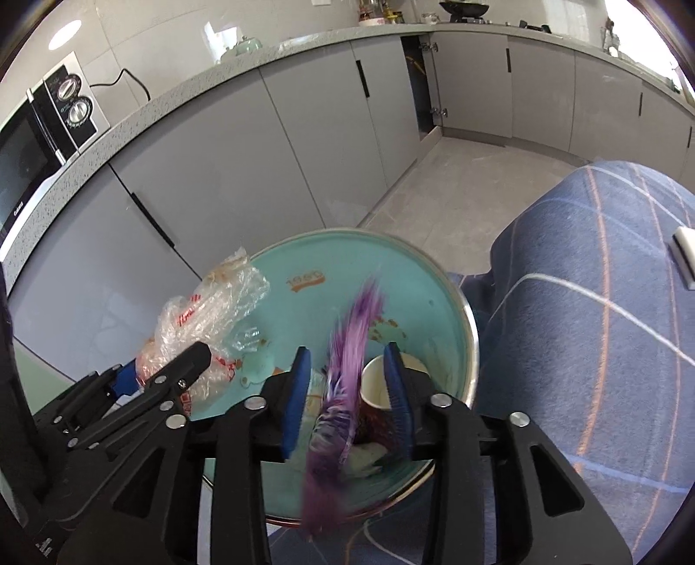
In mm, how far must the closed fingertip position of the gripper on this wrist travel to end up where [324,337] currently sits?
196

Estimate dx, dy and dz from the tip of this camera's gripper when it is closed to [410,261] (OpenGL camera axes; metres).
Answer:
(0.047, 0.054, -0.062)

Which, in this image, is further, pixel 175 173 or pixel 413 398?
pixel 175 173

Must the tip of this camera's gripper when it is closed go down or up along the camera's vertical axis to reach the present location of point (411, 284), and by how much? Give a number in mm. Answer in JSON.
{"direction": "up", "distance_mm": 38}

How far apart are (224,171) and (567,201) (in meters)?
0.600

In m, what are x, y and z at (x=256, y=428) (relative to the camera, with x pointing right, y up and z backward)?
(-0.025, -0.041, -0.067)

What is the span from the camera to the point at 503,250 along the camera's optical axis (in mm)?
203

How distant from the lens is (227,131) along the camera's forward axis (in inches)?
18.71

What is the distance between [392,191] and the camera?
1.174 m

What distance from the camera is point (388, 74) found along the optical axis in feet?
2.664

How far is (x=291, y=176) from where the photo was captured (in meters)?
0.673

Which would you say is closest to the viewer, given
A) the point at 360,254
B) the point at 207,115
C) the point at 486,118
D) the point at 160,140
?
the point at 360,254

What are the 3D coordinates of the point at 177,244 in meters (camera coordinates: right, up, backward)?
(-0.350, 0.087, -0.483)

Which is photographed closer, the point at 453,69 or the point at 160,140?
the point at 160,140

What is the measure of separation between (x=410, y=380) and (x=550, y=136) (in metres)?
1.743

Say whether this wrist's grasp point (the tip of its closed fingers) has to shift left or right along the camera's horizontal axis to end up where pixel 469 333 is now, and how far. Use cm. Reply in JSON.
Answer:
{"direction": "right", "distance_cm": 7.0}

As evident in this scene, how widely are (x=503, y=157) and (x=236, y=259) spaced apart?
5.282 feet

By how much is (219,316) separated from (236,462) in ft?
0.387

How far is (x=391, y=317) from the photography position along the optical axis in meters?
0.282

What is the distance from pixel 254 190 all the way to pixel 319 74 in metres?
0.399

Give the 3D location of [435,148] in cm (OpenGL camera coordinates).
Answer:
(56.1, 83.4, -141.2)

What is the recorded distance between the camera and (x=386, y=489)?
0.104 meters

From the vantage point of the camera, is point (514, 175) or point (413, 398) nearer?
point (413, 398)

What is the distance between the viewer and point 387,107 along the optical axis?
893mm

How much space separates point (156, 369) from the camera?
0.126 metres

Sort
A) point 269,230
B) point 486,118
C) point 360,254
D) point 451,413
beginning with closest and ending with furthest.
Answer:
point 451,413, point 360,254, point 269,230, point 486,118
